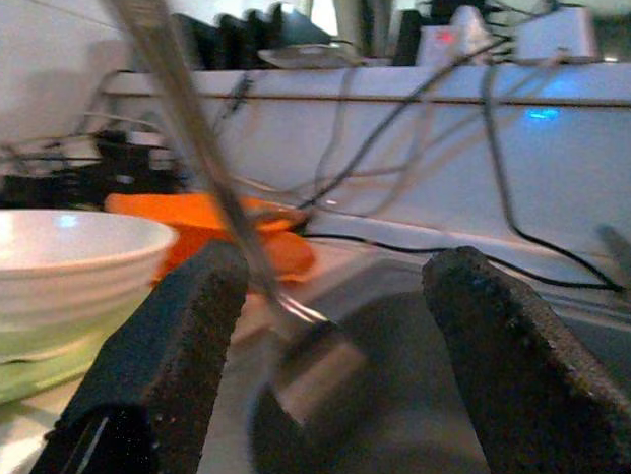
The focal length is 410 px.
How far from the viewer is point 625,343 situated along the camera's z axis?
14.58 inches

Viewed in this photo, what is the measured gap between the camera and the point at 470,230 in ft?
1.655

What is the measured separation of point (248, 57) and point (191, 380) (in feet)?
2.339

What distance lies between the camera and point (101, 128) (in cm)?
81.9

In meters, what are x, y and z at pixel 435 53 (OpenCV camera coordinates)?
(0.159, -0.243, 0.536)

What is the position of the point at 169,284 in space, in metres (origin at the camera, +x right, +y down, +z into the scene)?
(-0.028, 0.009, 0.078)

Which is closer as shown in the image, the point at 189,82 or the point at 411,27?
the point at 189,82

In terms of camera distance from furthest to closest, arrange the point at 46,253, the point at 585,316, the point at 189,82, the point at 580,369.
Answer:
the point at 585,316, the point at 46,253, the point at 189,82, the point at 580,369

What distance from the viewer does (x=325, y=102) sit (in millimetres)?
567

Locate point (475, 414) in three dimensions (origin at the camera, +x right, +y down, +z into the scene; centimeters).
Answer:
(3.2, 3.5, 8.2)

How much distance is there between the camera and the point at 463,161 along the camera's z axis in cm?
48.9

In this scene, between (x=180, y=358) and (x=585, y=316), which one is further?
(x=585, y=316)

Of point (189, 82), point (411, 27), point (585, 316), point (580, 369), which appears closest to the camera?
point (580, 369)

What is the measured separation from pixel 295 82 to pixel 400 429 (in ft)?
1.515

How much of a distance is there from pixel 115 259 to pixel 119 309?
0.153ft

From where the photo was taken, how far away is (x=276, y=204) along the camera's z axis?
0.617 m

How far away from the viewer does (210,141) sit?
0.097 meters

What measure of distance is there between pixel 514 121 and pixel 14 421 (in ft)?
1.640

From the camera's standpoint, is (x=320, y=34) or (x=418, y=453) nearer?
(x=418, y=453)

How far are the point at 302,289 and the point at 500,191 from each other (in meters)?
0.262

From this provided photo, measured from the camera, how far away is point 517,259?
47.0 cm

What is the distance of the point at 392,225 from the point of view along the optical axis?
550 millimetres

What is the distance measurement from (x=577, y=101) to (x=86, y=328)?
49.0cm
